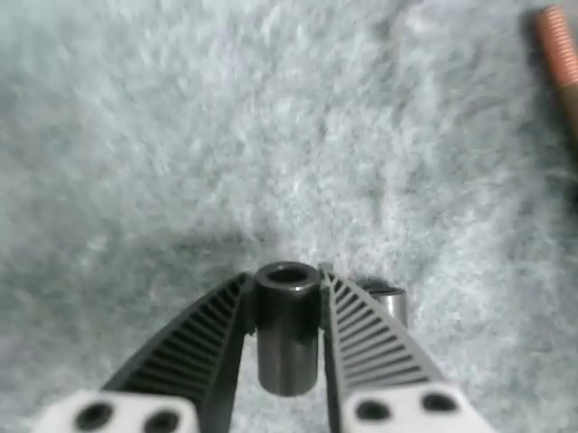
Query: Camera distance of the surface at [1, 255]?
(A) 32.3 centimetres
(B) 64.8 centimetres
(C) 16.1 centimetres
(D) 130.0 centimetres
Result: (C)
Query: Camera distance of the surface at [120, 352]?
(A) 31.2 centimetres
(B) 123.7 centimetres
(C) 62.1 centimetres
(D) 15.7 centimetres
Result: (D)
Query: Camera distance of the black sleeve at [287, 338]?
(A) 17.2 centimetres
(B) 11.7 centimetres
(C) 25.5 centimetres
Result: (B)
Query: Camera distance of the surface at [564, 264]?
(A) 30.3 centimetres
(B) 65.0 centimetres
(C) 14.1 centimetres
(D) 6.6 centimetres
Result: (C)
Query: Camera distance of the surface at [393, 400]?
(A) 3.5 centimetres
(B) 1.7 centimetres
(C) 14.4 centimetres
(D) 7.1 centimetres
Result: (D)
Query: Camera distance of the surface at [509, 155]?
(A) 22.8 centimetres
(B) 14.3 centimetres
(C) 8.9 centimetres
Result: (B)
